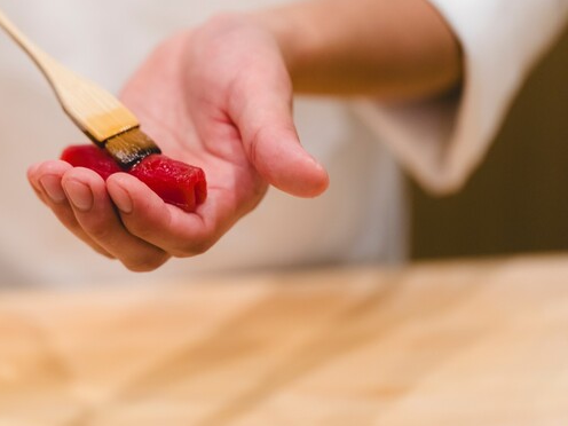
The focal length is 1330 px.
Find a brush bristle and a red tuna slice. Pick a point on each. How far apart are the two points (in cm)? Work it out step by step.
Brush bristle: at (131, 147), depth ≈ 62.0 cm
Red tuna slice: at (149, 173), depth ≈ 60.4 cm
Difference across the image ≈ 1.5 cm
Depth difference = 62.0 − 60.4 = 1.6 cm
Straight-line distance = √(difference across the image² + depth difference²) = √(1.5² + 1.6²) = 2.2 cm
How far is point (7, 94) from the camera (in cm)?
87.1
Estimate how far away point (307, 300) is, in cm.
85.6
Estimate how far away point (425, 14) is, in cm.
82.0
